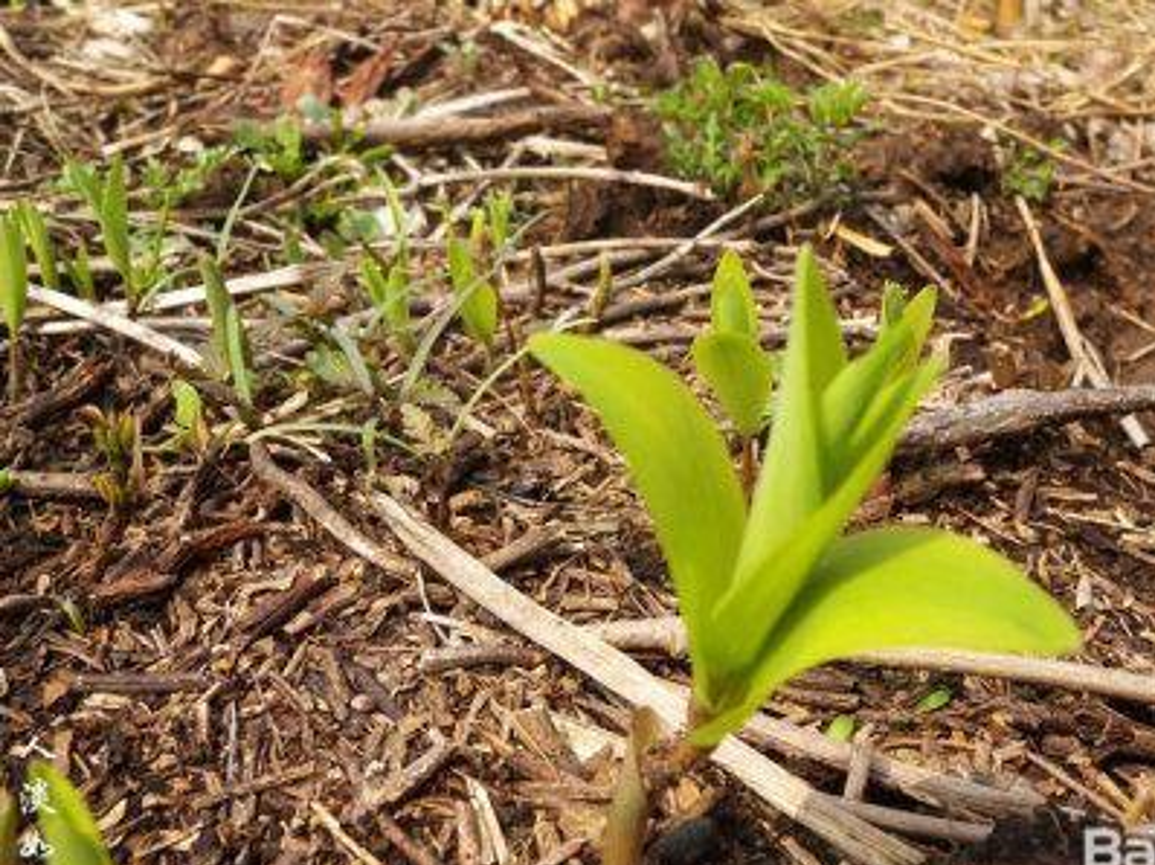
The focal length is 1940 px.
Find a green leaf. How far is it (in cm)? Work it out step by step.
Pixel: (901, 611)
Edge pixels: (692, 735), (1031, 581)
Size in the image = sqrt((1031 - 692)^2 + (735 - 581)^2) = 372 px
Physical size: about 8.0 cm
Depth = focal length * physical size / size in the image = 1940 * 8.0 / 372 = 41.7 cm
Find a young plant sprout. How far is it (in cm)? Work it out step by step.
Pixel: (799, 521)
Edge pixels: (567, 335), (973, 648)
Size in the image = sqrt((973 - 567)^2 + (648 - 335)^2) = 513 px
Physical size: about 11.4 cm
Depth = focal length * physical size / size in the image = 1940 * 11.4 / 513 = 43.1 cm
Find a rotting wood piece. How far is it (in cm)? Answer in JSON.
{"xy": [648, 692], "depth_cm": 53.9}
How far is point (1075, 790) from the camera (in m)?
0.53
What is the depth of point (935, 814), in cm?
52.2
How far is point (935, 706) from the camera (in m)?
0.56
